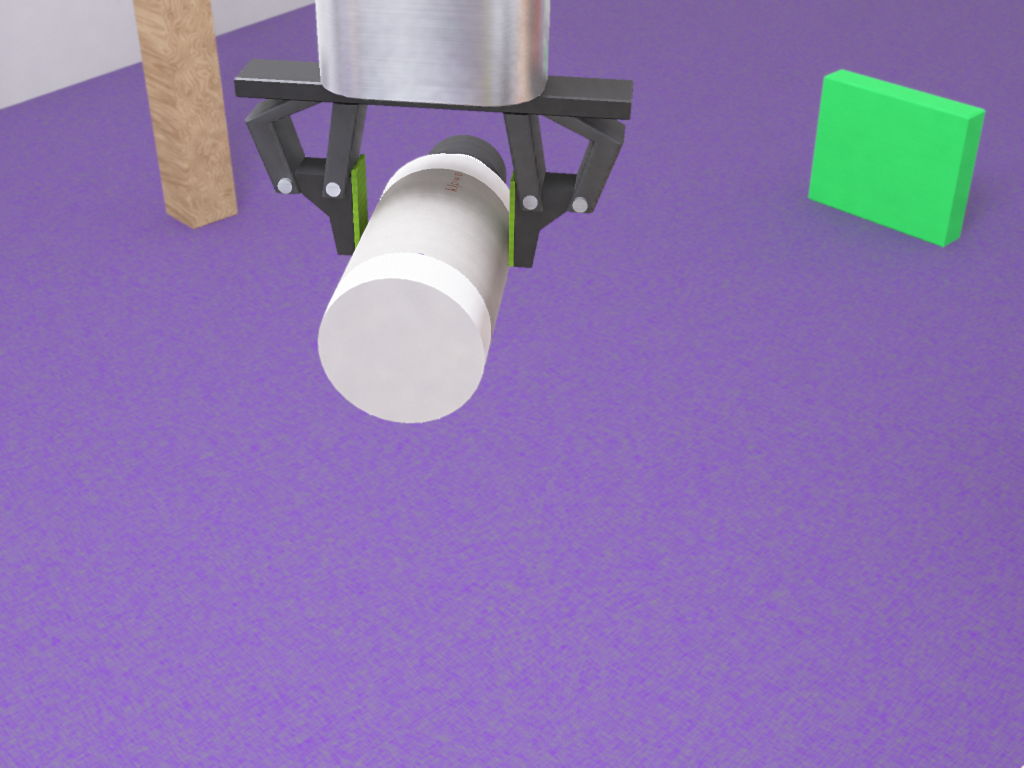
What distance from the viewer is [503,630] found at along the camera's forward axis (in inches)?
68.79

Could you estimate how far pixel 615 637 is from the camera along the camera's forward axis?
1735 mm

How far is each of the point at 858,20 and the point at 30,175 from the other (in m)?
2.544

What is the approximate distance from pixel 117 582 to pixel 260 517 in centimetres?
23.2

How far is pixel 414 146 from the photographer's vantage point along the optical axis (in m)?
3.201

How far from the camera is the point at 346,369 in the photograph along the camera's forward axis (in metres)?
0.363

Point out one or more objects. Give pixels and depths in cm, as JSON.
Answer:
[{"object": "bottle", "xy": [423, 287], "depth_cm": 34.7}]

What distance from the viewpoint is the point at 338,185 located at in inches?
15.42

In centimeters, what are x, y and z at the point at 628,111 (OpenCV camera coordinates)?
(3.3, -7.8, 37.0)

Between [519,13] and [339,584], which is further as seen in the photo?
[339,584]

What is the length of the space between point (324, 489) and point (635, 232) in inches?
42.25

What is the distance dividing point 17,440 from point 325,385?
517 millimetres

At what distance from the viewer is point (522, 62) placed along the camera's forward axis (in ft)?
1.175

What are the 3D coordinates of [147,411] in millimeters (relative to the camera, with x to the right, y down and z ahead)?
(-623, 47, 2202)

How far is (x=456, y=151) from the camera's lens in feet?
1.463

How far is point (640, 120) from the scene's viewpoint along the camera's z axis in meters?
3.347

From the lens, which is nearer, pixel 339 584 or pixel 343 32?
pixel 343 32

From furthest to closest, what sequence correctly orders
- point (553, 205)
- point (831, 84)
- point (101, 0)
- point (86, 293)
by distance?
point (101, 0) → point (831, 84) → point (86, 293) → point (553, 205)
